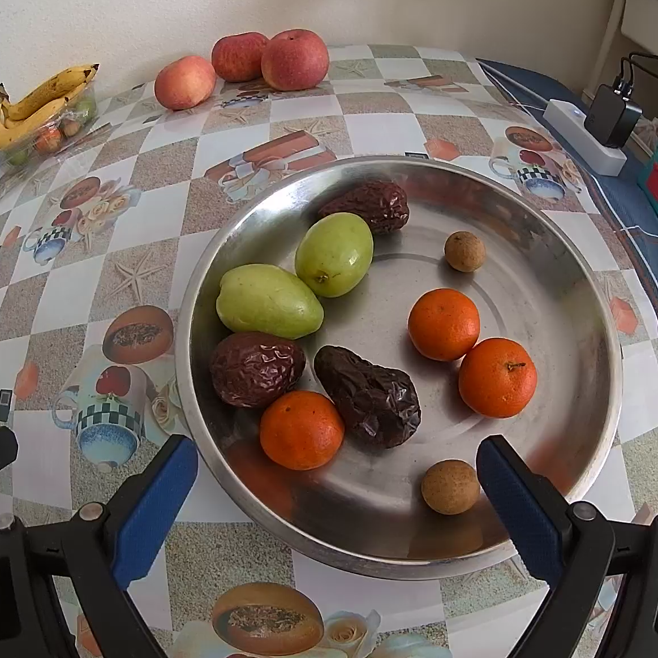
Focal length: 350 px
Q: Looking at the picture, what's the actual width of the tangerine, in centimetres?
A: roughly 3 cm
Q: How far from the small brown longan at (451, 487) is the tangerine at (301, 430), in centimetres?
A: roughly 7 cm
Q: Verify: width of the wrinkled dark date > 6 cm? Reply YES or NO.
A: NO
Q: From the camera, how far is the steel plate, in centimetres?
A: roughly 16 cm
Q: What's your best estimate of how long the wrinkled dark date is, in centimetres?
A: roughly 5 cm
